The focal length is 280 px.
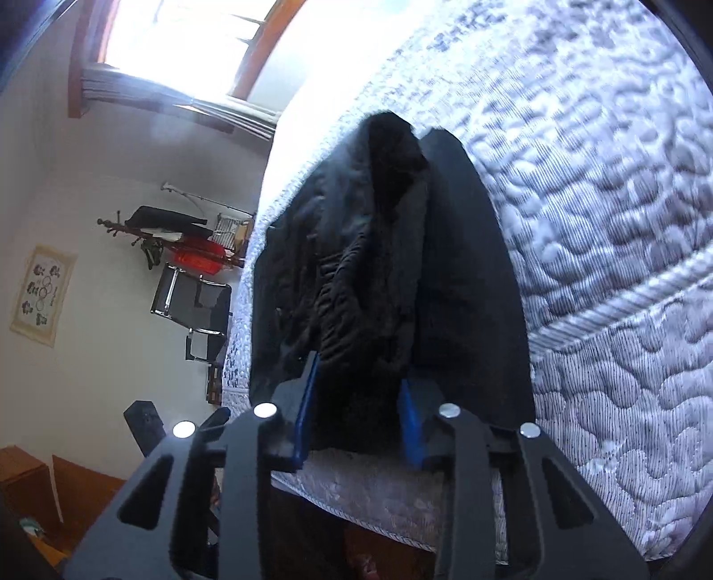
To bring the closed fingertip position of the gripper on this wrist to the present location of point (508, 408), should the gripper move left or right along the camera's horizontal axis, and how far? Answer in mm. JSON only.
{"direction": "right", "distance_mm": 68}

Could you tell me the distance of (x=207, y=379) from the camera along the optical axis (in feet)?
6.92

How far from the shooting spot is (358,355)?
0.11 m

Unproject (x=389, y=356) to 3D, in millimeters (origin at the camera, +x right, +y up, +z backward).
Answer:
(13, -26, -112)

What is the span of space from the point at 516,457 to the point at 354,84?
0.80 metres

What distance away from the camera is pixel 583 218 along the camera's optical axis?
0.11 meters

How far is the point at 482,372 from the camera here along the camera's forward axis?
0.11m

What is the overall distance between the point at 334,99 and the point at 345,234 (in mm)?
788

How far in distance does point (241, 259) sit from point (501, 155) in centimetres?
253.4

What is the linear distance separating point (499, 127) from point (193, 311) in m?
2.14

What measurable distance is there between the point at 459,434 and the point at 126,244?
2774 millimetres

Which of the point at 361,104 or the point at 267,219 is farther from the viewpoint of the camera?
the point at 267,219

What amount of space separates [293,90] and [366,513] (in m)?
2.31

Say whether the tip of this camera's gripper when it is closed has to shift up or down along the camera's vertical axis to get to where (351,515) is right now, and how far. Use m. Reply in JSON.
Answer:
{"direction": "down", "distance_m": 0.188}

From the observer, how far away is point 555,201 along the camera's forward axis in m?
0.13

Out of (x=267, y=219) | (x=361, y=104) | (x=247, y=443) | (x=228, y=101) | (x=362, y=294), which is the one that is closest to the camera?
(x=247, y=443)

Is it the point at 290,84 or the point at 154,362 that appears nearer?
the point at 290,84

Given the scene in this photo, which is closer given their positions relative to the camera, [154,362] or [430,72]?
[430,72]

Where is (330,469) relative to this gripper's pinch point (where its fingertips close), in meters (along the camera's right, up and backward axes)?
(-0.032, -0.155, -0.126)

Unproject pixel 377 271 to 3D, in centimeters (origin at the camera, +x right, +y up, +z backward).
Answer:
(0.8, 1.0, -12.2)

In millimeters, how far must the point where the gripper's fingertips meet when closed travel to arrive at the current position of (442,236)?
79

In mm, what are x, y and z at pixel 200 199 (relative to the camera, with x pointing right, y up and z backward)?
(-1645, 983, -2399)

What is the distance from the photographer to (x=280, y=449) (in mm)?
68

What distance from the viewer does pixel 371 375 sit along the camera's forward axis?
0.380ft

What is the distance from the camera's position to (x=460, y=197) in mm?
143

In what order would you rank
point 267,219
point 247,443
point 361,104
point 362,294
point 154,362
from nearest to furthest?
point 247,443 → point 362,294 → point 361,104 → point 267,219 → point 154,362

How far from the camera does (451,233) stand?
0.444ft
